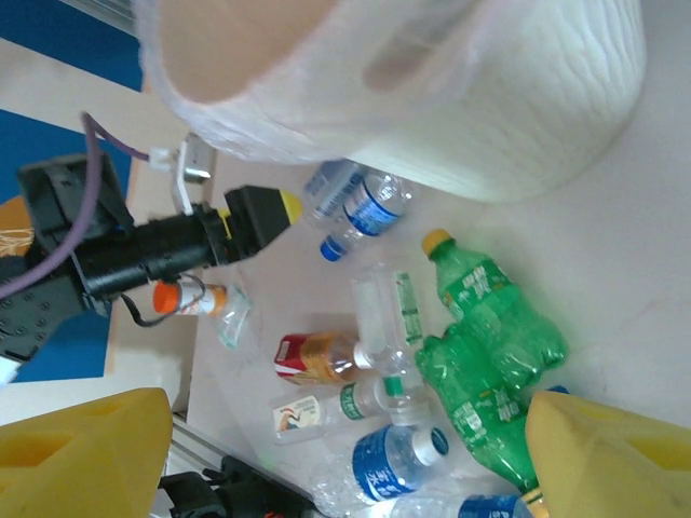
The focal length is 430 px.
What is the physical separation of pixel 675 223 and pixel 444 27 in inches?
10.41

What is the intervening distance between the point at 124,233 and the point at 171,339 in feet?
1.719

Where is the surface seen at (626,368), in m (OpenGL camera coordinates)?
(0.218, -0.084, -0.324)

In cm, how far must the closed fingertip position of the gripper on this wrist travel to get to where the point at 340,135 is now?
14.3

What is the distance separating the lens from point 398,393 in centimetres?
41.5

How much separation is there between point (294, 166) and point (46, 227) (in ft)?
1.235

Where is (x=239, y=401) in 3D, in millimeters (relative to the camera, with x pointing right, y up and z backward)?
(-164, -225, -665)

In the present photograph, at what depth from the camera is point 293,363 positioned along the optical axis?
49.5 centimetres

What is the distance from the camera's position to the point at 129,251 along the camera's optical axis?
0.350 metres

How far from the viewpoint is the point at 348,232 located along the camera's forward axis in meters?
0.488

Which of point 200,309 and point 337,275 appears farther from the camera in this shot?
point 200,309

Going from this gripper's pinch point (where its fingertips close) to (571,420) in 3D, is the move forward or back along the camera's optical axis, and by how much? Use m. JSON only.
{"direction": "back", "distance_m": 0.017}

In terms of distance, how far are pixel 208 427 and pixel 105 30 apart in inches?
28.17

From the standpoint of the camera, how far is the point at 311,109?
0.594 ft

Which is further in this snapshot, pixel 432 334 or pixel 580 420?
pixel 432 334

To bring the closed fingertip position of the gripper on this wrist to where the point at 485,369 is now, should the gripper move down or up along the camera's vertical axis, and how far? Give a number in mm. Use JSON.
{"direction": "down", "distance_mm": 59}

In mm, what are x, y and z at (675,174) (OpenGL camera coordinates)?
(252, 64, -319)

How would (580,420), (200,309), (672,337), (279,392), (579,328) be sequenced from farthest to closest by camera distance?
(200,309) → (279,392) → (579,328) → (672,337) → (580,420)

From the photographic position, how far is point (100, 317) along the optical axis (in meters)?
0.729

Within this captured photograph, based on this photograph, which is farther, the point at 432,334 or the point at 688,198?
the point at 432,334

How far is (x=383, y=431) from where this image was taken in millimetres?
417

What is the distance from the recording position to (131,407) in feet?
0.261

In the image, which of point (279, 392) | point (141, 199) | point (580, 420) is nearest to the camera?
point (580, 420)

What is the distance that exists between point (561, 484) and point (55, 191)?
1.214 feet

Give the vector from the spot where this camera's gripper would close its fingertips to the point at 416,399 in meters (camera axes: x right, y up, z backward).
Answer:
(0.070, -0.104, -0.319)

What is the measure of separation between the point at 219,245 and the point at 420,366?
21.4 cm

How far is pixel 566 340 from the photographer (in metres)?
0.355
